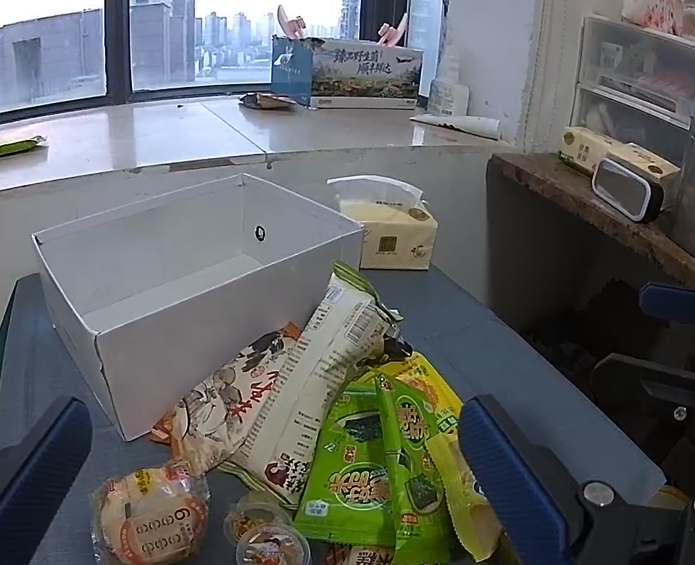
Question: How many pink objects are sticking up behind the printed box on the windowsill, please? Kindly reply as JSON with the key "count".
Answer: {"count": 2}

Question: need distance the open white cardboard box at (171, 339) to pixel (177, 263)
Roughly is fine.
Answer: 9 inches

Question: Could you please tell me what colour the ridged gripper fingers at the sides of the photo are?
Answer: The ridged gripper fingers are dark blue.

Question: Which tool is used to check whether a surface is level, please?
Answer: A spirit level

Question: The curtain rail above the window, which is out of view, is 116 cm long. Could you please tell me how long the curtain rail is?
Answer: 116 cm

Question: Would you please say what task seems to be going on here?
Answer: Packing snacks into a box

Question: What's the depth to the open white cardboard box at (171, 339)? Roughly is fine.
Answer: About 13 inches from the camera.

